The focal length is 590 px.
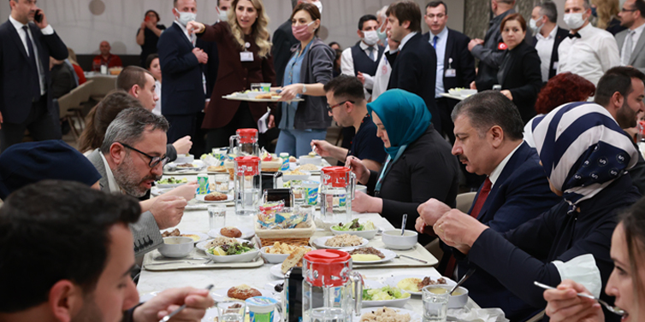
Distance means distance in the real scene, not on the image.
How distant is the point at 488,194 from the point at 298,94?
9.07 ft

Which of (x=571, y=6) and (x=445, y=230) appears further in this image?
(x=571, y=6)

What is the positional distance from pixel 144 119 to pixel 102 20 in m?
10.8

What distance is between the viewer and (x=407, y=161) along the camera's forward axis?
316 centimetres

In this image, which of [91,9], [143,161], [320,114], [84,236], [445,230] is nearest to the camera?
[84,236]

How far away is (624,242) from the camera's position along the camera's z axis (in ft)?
3.85

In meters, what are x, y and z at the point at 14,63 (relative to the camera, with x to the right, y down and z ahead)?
(-2.89, -0.92, 5.56)

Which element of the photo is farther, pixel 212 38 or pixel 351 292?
pixel 212 38

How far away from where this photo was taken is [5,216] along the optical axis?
0.95m

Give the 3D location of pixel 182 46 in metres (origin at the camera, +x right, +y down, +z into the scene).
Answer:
(-1.34, -1.10, 5.65)

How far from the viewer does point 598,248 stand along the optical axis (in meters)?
1.73

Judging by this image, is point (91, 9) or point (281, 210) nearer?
point (281, 210)

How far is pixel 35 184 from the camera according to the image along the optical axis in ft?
3.32

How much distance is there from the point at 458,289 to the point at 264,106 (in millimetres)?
4142

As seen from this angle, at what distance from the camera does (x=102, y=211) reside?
1.00 m

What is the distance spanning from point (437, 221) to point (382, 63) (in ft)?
12.6

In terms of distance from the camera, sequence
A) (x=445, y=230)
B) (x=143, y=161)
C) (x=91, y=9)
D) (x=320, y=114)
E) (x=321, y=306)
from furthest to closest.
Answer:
(x=91, y=9) → (x=320, y=114) → (x=143, y=161) → (x=445, y=230) → (x=321, y=306)

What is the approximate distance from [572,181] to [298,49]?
3.80 metres

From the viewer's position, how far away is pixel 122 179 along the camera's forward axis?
8.58 feet

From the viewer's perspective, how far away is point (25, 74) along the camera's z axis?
560 centimetres

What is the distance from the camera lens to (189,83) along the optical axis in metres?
5.79

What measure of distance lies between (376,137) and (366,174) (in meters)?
0.31

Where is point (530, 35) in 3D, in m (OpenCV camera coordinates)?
(2.38, -1.44, 6.70)
